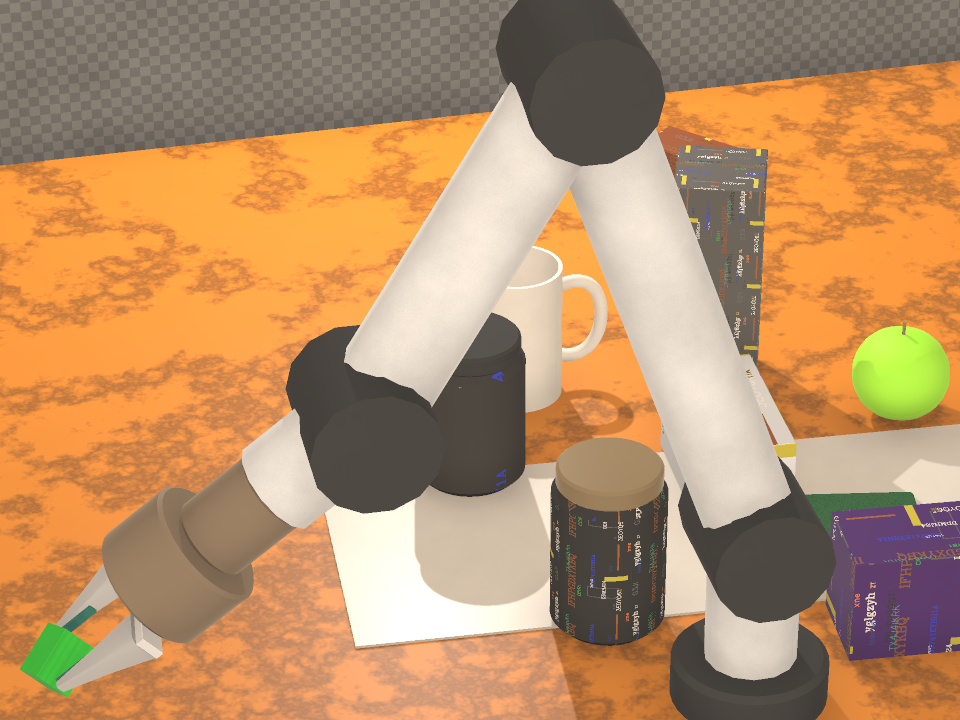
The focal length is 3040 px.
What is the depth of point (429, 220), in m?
1.744
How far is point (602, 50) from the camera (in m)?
1.683
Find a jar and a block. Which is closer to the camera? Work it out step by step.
Jar: at (484, 414), depth ≈ 215.3 cm
Block: at (54, 656), depth ≈ 184.1 cm
Comparison: 184.1 < 215.3
Answer: block
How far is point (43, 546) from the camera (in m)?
2.144
